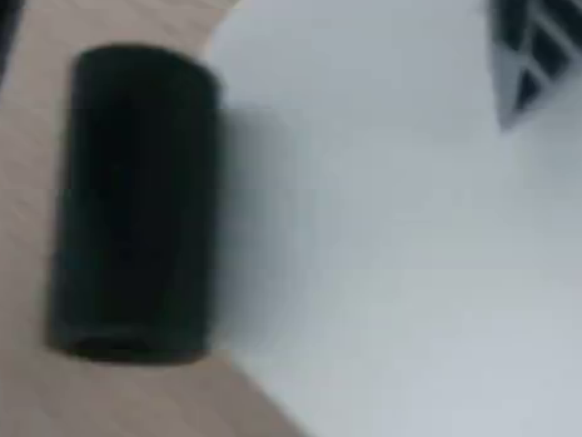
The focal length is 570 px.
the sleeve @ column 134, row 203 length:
0.062 m
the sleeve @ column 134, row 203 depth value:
0.105 m
